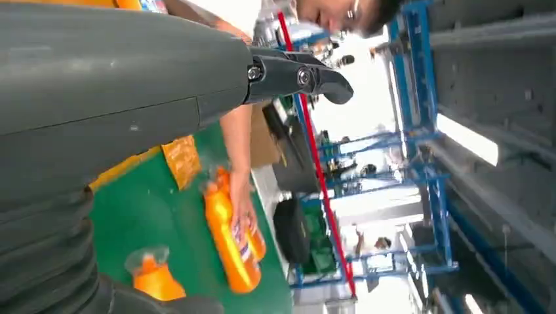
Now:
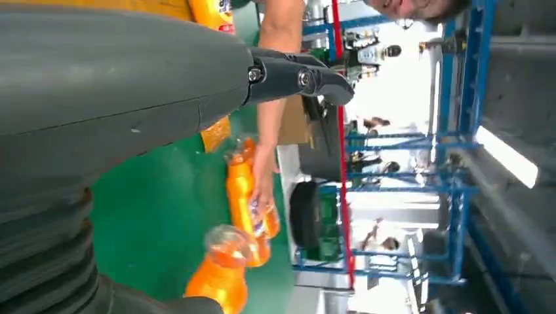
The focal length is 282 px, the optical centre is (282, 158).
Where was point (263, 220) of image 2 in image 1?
[248, 243]
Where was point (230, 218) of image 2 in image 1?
[215, 248]
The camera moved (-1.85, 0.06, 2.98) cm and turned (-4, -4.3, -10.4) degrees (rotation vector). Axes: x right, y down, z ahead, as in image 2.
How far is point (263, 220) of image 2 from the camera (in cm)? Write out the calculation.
In image 1: (248, 243)
Lens distortion: small
Corrected for the turn = (248, 243) rotated by (4, 4.3, 10.4) degrees = (257, 216)
Shift in x = 257 − 263 = -6 px, too small to triangulate
Depth ≈ 73.1 cm
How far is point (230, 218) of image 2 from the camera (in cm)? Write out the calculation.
In image 1: (215, 248)
Lens distortion: small
Corrected for the turn = (215, 248) rotated by (4, 4.3, 10.4) degrees = (225, 214)
Shift in x = 225 − 230 = -5 px, too small to triangulate
Depth ≈ 70.3 cm
